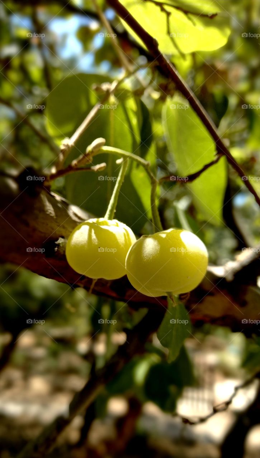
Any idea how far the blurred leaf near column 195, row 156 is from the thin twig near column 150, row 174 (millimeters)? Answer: approx 35 millimeters
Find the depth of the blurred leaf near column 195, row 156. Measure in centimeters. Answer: About 16.0 centimeters.
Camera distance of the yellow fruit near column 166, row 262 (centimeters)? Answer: 11.5 centimeters.
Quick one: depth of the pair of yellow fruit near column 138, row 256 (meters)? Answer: 0.115 meters or so.
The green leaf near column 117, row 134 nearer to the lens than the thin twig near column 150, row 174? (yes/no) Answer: No.
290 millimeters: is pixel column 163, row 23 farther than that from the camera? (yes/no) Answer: No.
